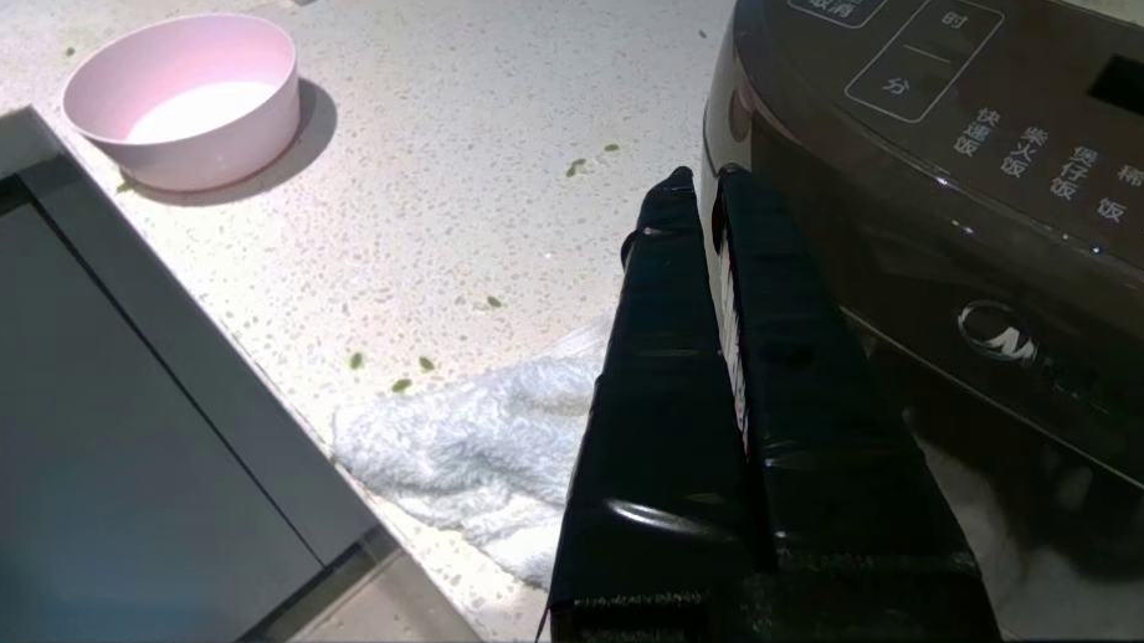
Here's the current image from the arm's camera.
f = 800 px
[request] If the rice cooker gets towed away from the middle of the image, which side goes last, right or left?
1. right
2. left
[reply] 2
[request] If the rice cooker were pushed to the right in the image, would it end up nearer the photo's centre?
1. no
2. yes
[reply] 1
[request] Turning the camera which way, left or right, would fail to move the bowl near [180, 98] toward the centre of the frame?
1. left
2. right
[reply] 2
